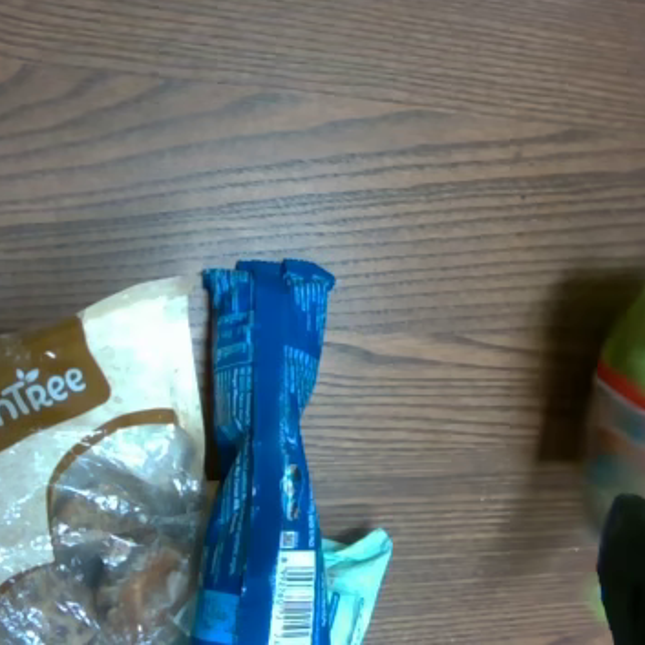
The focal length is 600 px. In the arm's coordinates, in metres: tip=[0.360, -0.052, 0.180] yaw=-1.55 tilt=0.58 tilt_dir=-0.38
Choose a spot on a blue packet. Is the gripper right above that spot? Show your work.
Blue packet: pixel (262, 583)
Spot straight below the gripper: (181, 426)
Offset right in the image ≈ 0.026 m
Offset up in the image ≈ -0.053 m
Image right, in the arm's axes = (cos(yaw), sin(yaw)) = (cos(-1.55), sin(-1.55)) = (0.021, -1.000)
Image up, in the arm's axes = (-sin(yaw), cos(yaw)) = (1.000, 0.021)
Move = offset right · image right + offset up · image up = 0.026 · (0.021, -1.000) + (-0.053) · (1.000, 0.021) = (-0.052, -0.027) m
Target = tip + move = (0.360, -0.052) + (-0.052, -0.027) = (0.308, -0.079) m
Length of the move = √((-0.052)² + (-0.027)²) = 0.059 m
Lined up (within 0.02 m)? 0.059 ≥ 0.02, so no
